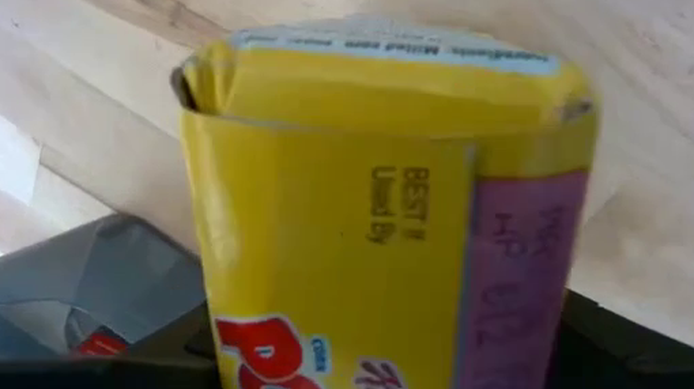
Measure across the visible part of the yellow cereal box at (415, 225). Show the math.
True span: about 4.8 cm
Edge pixels: (196, 225), (576, 225)
Apparent span = 576 - 196 = 380 px
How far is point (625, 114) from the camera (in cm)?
14.2
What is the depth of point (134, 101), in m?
0.192
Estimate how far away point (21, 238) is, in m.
0.246
